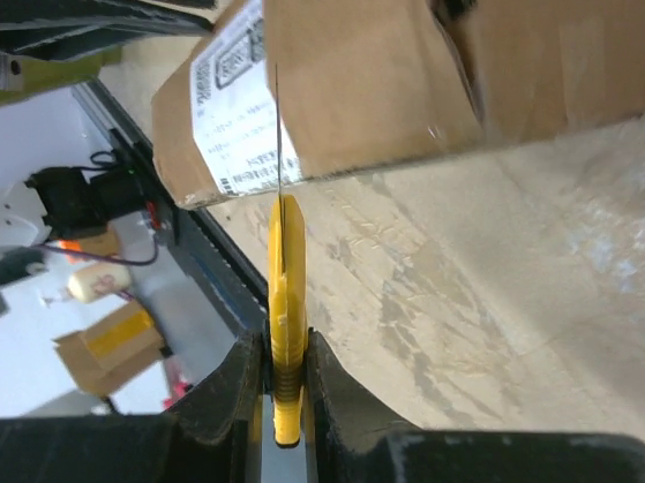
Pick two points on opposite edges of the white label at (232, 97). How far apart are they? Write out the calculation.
Real size ≈ 6.6 cm
Edges: (227, 25), (239, 194)
Apparent size = √((239 − 227)² + (194 − 25)²) = 169 px
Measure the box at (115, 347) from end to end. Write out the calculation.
Real size ≈ 18.5 cm
Edges: (70, 373), (153, 326)
Apparent size = √((153 − 70)² + (373 − 326)²) = 95 px
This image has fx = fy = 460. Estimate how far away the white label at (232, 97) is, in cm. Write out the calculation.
Distance = focal length × real size ÷ apparent size = 460 × 6.6 ÷ 169 = 18.0 cm
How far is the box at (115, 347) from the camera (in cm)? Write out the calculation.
Distance = focal length × real size ÷ apparent size = 460 × 18.5 ÷ 95 = 89.6 cm
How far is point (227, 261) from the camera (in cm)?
49.0
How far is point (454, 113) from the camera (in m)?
0.104
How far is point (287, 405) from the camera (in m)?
0.129
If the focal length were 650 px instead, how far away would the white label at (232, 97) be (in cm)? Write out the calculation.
Distance = focal length × real size ÷ apparent size = 650 × 6.6 ÷ 169 = 25.4 cm
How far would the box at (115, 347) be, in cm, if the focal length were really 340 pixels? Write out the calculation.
Distance = focal length × real size ÷ apparent size = 340 × 18.5 ÷ 95 = 66.2 cm
